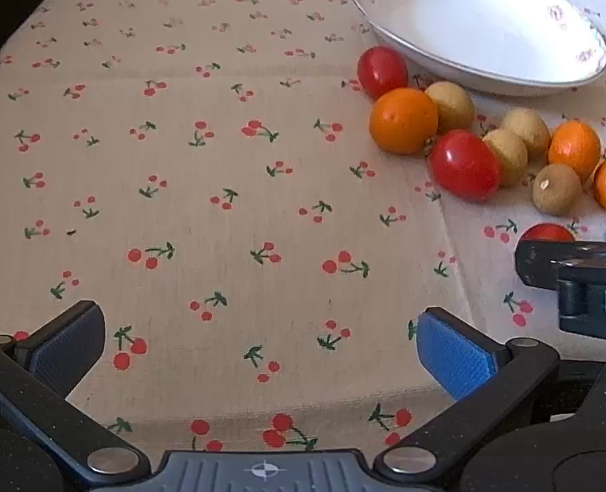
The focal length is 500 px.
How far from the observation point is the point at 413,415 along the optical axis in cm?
17.5

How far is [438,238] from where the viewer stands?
0.734 feet

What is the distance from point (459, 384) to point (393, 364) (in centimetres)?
7.3

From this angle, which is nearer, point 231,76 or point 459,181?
point 459,181

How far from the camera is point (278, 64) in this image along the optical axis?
0.951 feet

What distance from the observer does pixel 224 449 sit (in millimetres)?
162

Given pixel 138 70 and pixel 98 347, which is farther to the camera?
pixel 138 70

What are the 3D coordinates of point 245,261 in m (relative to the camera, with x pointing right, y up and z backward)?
(-0.024, -0.007, -0.208)

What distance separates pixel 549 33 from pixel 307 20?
18.6 centimetres

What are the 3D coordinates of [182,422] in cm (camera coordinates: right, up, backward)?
(-4.1, -6.3, -16.6)

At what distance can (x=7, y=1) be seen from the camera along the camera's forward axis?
0.331m

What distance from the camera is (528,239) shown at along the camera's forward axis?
20.1 cm

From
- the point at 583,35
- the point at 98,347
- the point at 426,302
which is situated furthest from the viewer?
the point at 583,35

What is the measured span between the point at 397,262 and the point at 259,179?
0.075 meters

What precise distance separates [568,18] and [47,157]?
1.207ft

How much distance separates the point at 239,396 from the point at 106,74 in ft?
0.672

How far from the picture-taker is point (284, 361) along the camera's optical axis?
0.184m

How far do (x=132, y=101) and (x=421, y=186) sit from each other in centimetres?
16.1

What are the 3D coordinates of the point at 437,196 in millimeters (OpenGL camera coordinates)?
(66, 23, -239)

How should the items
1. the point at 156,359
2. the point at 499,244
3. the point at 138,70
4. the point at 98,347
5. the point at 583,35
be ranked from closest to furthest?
the point at 98,347
the point at 156,359
the point at 499,244
the point at 138,70
the point at 583,35

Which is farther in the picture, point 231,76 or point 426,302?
point 231,76

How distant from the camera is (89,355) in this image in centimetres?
12.8

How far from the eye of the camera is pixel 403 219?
22.9cm
